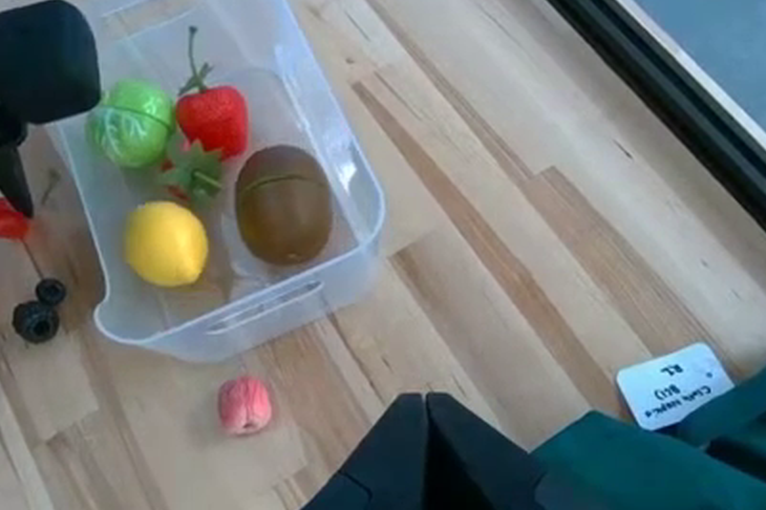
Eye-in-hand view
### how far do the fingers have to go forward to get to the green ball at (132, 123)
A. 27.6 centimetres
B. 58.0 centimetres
A.

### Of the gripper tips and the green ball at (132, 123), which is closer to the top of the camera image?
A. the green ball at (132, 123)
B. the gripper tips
A.

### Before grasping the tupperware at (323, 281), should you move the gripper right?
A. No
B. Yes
A.

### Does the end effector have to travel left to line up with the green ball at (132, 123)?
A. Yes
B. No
A.

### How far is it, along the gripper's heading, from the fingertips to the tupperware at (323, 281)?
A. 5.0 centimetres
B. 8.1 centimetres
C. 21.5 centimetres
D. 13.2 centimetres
C.

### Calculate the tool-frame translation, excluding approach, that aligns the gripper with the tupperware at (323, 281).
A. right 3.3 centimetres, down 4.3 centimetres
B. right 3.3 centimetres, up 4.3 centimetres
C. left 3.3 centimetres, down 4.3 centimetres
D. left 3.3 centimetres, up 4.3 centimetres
C.

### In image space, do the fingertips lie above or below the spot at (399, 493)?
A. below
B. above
B.

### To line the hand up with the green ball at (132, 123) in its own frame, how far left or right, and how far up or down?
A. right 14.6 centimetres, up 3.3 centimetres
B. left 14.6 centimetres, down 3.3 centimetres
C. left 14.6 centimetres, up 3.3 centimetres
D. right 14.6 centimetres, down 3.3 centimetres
C.

